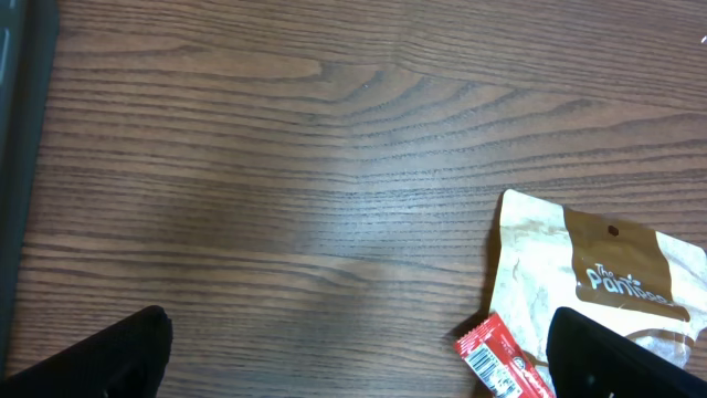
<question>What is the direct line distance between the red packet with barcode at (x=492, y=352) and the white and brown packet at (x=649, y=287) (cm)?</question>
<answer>10.5 centimetres.</answer>
